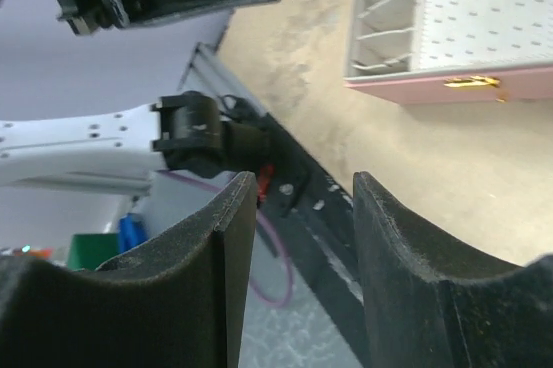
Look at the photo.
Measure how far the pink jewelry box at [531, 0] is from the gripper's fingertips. ~216 millimetres.
